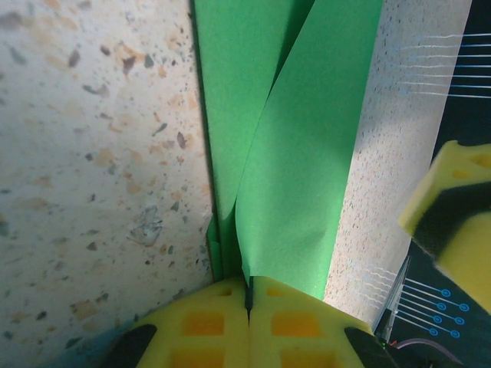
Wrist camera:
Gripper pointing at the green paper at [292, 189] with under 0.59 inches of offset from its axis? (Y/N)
N.

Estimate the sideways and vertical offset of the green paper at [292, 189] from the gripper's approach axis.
Right by 0.6 inches, then up by 0.9 inches.

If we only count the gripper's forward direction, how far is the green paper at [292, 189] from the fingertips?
1.0 inches.

